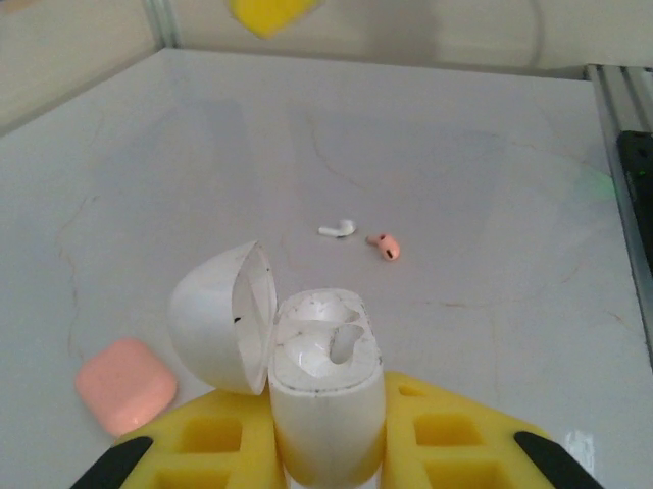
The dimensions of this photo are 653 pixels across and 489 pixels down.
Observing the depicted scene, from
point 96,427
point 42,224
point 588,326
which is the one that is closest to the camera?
point 96,427

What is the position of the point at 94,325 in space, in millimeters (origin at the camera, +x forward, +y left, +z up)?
(289, 169, -59)

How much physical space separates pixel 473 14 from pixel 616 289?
18.70 inches

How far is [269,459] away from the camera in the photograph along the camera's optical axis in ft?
0.194

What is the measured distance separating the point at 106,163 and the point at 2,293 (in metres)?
0.189

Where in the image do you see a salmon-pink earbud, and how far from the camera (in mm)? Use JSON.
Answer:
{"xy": [385, 246], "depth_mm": 310}

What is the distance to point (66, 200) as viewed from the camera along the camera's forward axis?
0.404 m

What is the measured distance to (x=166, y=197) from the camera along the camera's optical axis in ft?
1.304

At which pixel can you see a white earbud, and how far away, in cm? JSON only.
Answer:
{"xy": [339, 232], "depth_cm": 34.1}

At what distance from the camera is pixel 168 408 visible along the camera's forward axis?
240 millimetres

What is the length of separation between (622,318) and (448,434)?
0.876 feet

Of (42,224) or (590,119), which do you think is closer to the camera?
(42,224)

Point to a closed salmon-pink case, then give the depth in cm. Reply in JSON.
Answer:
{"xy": [124, 385], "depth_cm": 23.0}

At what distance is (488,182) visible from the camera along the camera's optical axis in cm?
38.4

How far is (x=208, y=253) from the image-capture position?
33.6 centimetres

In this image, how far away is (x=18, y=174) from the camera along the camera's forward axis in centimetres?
44.5

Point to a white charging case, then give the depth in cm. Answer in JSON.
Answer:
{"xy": [327, 392], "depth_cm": 6.1}

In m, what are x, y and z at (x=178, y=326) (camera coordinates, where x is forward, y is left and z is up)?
(0.066, 0.025, -0.014)

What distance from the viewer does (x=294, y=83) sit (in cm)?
58.5

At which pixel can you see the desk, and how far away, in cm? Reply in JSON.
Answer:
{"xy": [490, 143], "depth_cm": 43.3}

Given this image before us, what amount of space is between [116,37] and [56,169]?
0.360 metres

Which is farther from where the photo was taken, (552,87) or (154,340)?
(552,87)
